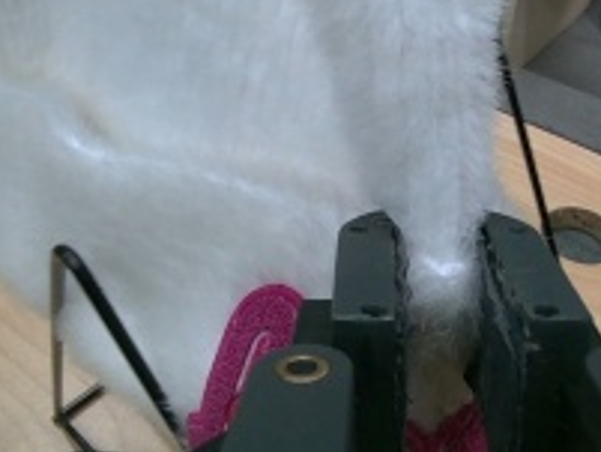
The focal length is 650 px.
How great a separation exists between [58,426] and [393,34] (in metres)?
0.27

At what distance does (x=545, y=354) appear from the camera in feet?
0.24

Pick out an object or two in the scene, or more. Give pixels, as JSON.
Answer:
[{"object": "stand", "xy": [100, 297]}]

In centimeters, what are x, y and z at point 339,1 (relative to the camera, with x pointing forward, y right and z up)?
(9.4, 0.6, 3.3)

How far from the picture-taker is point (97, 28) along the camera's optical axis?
14.3cm

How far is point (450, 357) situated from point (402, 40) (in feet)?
0.15

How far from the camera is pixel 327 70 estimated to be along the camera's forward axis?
3.94 inches

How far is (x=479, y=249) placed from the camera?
95 millimetres

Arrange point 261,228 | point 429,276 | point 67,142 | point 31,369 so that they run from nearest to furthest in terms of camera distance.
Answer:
point 429,276
point 261,228
point 67,142
point 31,369

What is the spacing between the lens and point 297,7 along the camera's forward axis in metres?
0.10

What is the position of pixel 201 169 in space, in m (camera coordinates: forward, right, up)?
(0.131, -0.019, 0.011)

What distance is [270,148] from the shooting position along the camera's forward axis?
0.12 m

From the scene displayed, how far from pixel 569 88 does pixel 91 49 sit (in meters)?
1.61

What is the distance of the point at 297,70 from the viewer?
0.346 feet

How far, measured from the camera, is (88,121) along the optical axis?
5.98 inches

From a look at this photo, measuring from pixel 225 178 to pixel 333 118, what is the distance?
3.2 centimetres

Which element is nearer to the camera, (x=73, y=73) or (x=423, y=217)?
(x=423, y=217)
